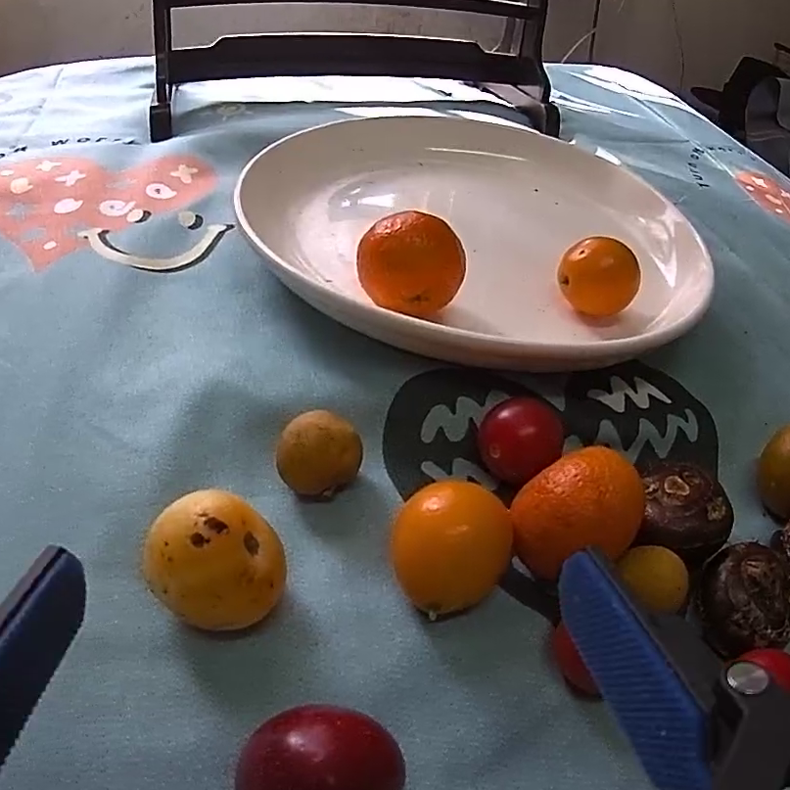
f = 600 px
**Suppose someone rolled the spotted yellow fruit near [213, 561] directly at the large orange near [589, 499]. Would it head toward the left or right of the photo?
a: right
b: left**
a

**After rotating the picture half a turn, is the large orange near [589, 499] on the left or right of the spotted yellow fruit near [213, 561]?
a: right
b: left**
b

